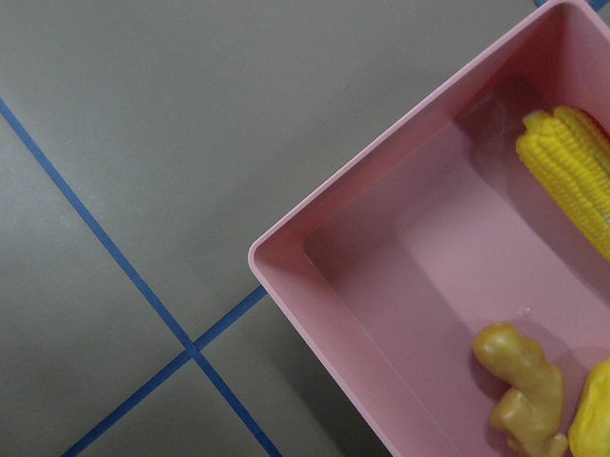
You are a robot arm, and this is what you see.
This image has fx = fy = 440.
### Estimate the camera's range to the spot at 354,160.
26.6cm.

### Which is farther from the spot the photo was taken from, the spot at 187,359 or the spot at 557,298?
The spot at 187,359.

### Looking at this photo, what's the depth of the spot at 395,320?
36.1cm.

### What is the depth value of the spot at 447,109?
30.1cm.

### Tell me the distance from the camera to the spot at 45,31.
41.9cm.

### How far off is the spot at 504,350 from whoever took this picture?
31.6cm.

